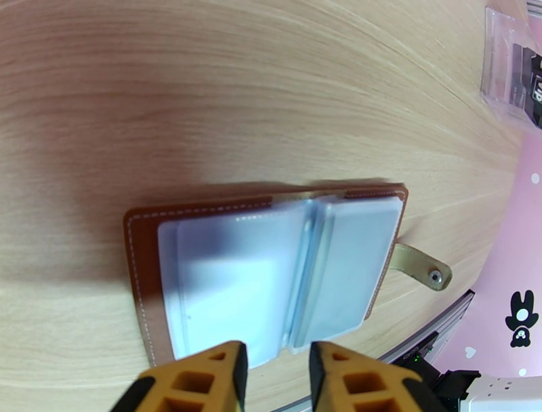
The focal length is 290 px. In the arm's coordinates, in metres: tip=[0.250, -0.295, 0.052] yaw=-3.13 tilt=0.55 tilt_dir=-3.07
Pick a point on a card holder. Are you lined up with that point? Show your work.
Card holder: pixel (274, 272)
Going straight down, the gripper lands at: (237, 297)
Error right in the image ≈ 0.017 m
Error up in the image ≈ 0.008 m
Image right, in the arm's axes = (cos(yaw), sin(yaw)) = (cos(-3.13), sin(-3.13)) = (-1.000, -0.012)
Image up, in the arm's axes = (-sin(yaw), cos(yaw)) = (0.012, -1.000)
Move = error right · image right + error up · image up = 0.017 · (-1.000, -0.012) + 0.008 · (0.012, -1.000) = (-0.017, -0.008) m
New position = tip + move = (0.250, -0.295) + (-0.017, -0.008) = (0.233, -0.303) m
Distance to move = √((-0.017)² + (-0.008)²) = 0.019 m
Lined up (within 0.02 m)? 0.019 < 0.02, so yes
